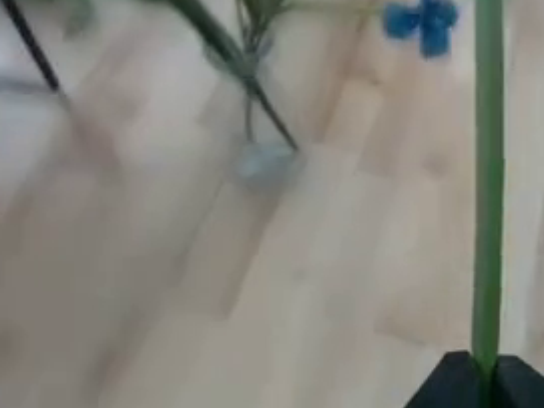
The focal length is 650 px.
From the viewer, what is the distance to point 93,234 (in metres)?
0.469

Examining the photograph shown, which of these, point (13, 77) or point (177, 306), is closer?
point (177, 306)

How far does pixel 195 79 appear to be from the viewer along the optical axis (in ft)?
1.825

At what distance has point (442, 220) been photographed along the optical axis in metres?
0.440

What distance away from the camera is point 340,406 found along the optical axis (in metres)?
0.367

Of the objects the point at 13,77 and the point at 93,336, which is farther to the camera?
the point at 13,77

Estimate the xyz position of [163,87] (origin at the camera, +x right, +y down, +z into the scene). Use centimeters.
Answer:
(-8.1, -9.0, 55.4)

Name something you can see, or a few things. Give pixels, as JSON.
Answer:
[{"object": "stem", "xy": [484, 204]}]

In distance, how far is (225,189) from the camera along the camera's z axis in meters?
0.480

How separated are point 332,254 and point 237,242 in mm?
63

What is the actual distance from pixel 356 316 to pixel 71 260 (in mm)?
189

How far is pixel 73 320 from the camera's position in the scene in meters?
0.428

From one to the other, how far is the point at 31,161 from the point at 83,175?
41 mm

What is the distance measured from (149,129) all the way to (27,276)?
0.459 feet

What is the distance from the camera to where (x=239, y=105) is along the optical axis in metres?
0.533

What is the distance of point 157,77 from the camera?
0.562 m

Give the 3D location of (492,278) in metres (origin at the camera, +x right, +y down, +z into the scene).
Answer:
(0.037, 0.012, 0.106)
